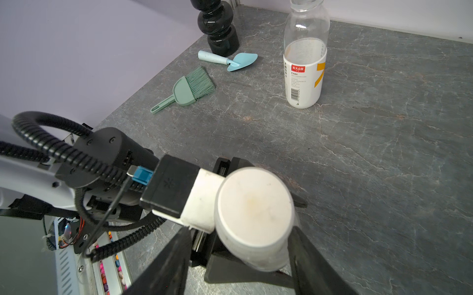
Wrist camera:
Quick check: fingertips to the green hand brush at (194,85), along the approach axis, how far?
around 430 mm

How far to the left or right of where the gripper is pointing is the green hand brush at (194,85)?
127 mm left

